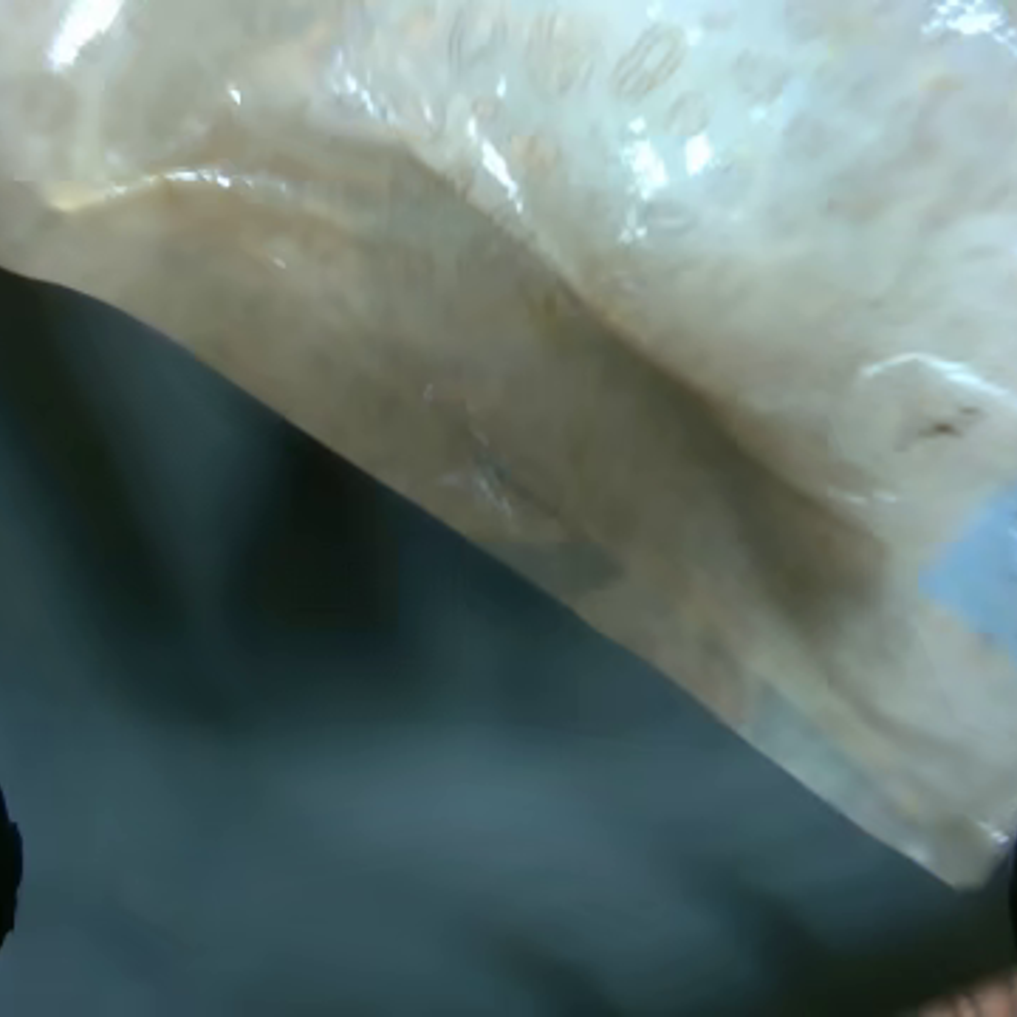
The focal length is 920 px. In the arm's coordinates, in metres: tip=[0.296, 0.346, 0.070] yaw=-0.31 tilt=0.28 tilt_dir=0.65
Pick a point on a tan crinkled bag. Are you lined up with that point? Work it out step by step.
Tan crinkled bag: at (733, 283)
Spot straight below the gripper: (415, 669)
Gap right in the image ≈ 0.042 m
Gap up in the image ≈ 0.056 m
Image right, in the arm's axes = (cos(yaw), sin(yaw)) = (cos(-0.31), sin(-0.31)) = (0.952, -0.305)
Image up, in the arm's axes = (-sin(yaw), cos(yaw)) = (0.305, 0.952)
Move = gap right × image right + gap up × image up = 0.042 × (0.952, -0.305) + 0.056 × (0.305, 0.952) = (0.057, 0.041) m
New position = tip + move = (0.296, 0.346) + (0.057, 0.041) = (0.353, 0.387) m
Distance to move = √(0.057² + 0.041²) = 0.070 m
Lined up (within 0.02 m)? 0.070 ≥ 0.02, so no
